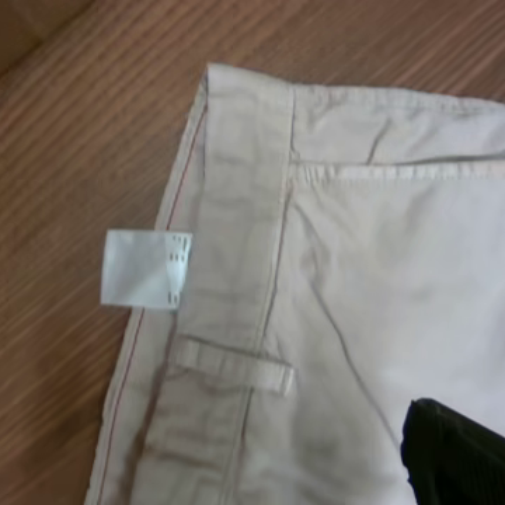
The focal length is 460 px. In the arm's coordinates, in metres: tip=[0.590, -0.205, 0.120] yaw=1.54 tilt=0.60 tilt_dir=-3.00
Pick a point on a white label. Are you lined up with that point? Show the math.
White label: pixel (146, 267)
Going straight down, the gripper lands at: (218, 359)
Error right in the image ≈ -0.035 m
Error up in the image ≈ 0.044 m
Image right, in the arm's axes = (cos(yaw), sin(yaw)) = (cos(1.54), sin(1.54)) = (0.031, 1.000)
Image up, in the arm's axes = (-sin(yaw), cos(yaw)) = (-1.000, 0.031)
Move = error right × image right + error up × image up = -0.035 × (0.031, 1.000) + 0.044 × (-1.000, 0.031) = (-0.045, -0.034) m
Goal = tip + move = (0.590, -0.205) + (-0.045, -0.034) = (0.545, -0.239) m
Length of the move = √((-0.045)² + (-0.034)²) = 0.056 m
Lined up (within 0.02 m)? 0.056 ≥ 0.02, so no
